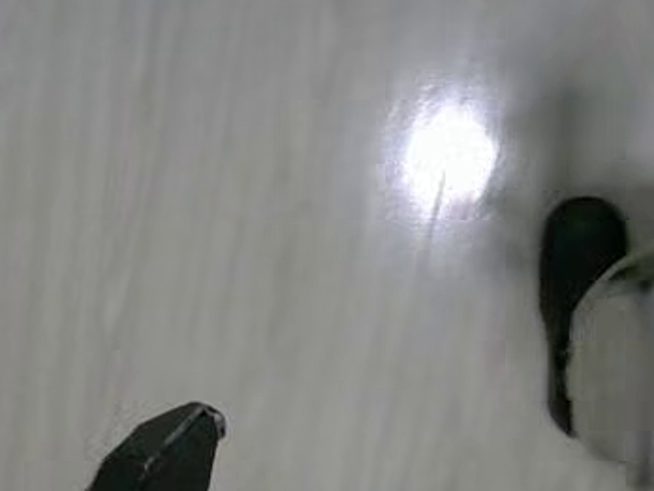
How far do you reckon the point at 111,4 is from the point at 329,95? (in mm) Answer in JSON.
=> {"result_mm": 193}
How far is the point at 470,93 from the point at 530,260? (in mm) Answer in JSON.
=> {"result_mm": 139}
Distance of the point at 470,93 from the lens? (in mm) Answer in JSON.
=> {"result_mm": 587}
